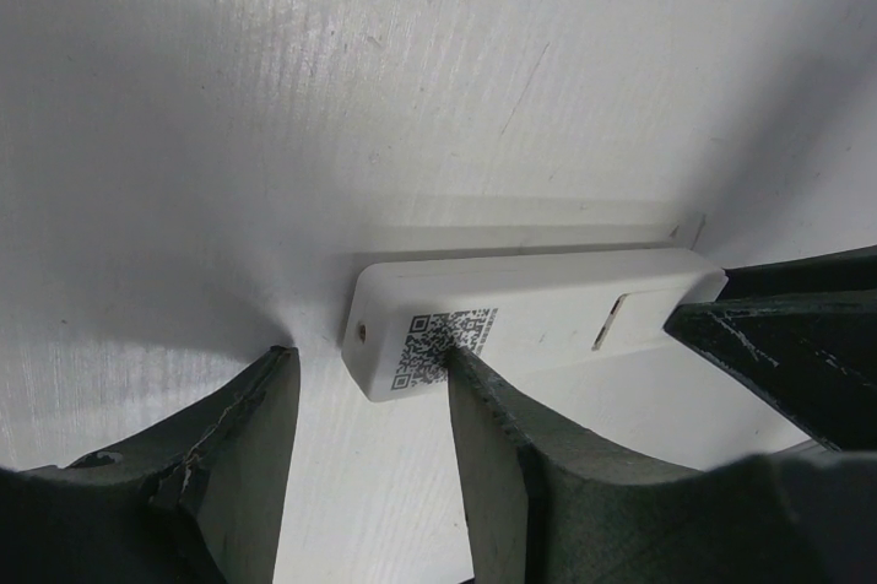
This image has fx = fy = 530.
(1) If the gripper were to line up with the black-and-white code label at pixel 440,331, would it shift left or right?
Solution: right
